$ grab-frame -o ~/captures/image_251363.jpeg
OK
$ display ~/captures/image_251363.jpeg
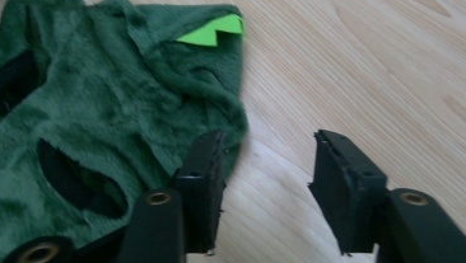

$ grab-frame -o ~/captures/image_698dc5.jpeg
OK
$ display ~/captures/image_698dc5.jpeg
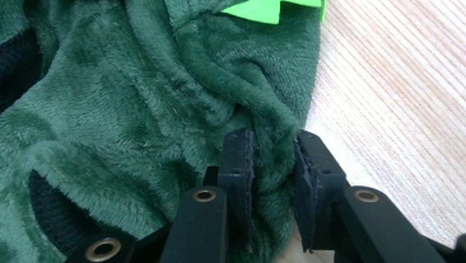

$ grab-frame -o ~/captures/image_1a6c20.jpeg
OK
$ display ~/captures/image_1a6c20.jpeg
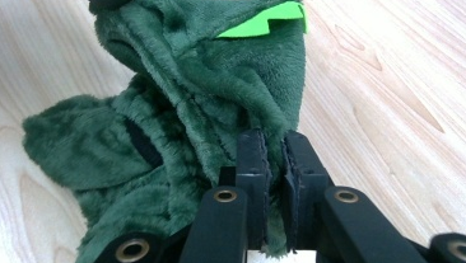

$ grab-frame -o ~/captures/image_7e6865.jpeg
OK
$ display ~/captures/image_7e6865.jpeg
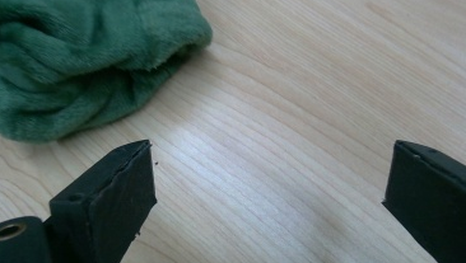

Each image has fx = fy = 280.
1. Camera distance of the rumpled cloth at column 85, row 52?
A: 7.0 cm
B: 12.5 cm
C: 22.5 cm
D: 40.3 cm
B
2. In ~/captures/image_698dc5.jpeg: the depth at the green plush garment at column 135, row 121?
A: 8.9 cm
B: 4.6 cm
A
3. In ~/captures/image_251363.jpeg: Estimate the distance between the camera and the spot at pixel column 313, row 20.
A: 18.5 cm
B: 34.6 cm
A
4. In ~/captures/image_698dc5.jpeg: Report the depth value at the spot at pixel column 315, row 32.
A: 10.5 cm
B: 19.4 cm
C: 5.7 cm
A
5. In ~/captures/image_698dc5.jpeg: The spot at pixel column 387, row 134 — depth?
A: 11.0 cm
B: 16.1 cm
A
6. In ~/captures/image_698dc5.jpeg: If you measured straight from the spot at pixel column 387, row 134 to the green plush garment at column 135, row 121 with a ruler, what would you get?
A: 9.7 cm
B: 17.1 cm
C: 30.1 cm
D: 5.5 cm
A
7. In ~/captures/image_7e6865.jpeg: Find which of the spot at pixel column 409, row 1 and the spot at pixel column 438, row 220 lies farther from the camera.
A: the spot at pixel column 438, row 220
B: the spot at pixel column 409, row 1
B
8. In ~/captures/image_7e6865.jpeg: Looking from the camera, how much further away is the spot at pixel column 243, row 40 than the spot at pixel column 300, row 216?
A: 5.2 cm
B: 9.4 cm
A
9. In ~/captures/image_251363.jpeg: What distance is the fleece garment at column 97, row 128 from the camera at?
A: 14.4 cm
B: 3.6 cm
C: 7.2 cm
A
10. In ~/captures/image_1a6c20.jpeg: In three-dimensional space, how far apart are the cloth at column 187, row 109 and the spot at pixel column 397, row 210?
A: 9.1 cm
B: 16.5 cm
B
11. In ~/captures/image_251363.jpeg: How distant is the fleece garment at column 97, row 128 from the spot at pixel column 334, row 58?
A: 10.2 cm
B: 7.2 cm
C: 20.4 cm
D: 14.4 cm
D
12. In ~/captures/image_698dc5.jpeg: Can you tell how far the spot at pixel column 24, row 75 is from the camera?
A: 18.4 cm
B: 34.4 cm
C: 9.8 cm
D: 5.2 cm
C
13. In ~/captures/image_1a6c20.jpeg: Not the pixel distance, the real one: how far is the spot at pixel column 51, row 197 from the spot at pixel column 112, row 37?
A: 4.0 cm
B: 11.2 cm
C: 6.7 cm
B
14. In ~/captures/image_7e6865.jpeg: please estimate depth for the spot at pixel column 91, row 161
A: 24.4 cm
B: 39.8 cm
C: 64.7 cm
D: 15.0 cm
D
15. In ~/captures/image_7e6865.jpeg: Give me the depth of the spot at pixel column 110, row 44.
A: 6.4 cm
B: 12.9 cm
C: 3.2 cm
B
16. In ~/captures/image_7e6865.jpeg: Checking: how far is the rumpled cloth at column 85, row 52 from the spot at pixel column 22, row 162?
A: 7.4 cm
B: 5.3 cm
A
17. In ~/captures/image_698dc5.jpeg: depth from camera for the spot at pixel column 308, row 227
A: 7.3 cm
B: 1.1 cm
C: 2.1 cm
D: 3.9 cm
A
